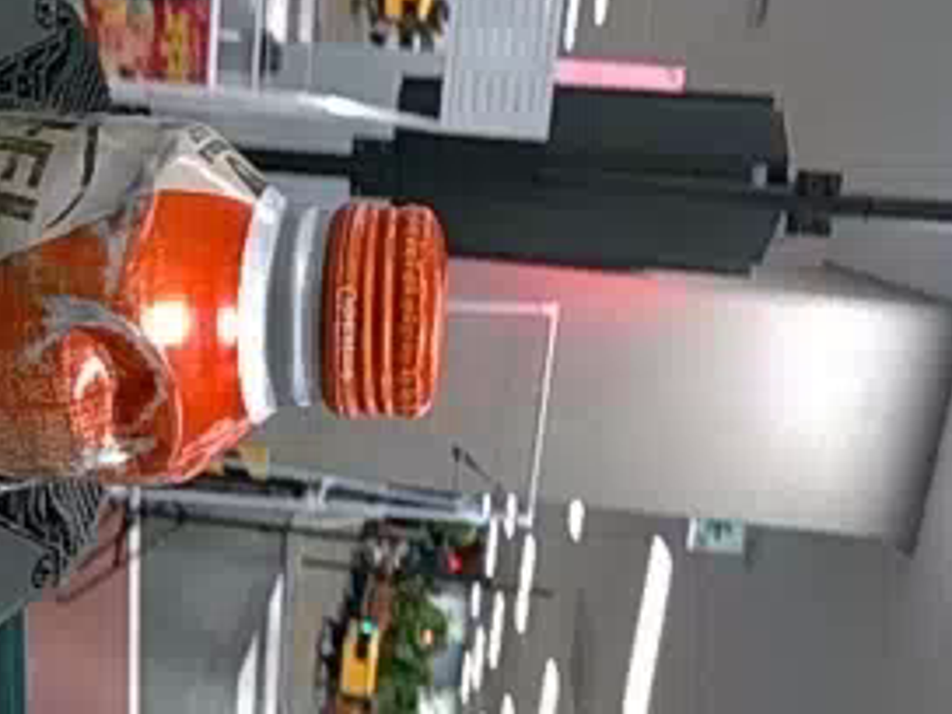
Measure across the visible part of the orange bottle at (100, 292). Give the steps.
True span ≈ 5.8 cm
Edges: (95, 469), (106, 116)
Span in the image = √((106 − 95)² + (469 − 116)²) = 353 px
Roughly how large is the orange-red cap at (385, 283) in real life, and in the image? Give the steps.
True span ≈ 3.7 cm
Edges: (385, 204), (385, 414)
Span in the image = 414 − 204 = 210 px
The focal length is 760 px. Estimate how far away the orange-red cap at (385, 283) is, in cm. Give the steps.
Depth = focal length × true span ÷ span in the image = 760 × 3.7 ÷ 210 = 13.4 cm
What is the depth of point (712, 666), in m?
3.424
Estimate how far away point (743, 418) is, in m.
2.143
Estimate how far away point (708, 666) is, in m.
3.453
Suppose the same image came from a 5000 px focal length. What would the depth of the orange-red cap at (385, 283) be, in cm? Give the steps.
Depth = focal length × true span ÷ span in the image = 5000 × 3.7 ÷ 210 = 88.1 cm
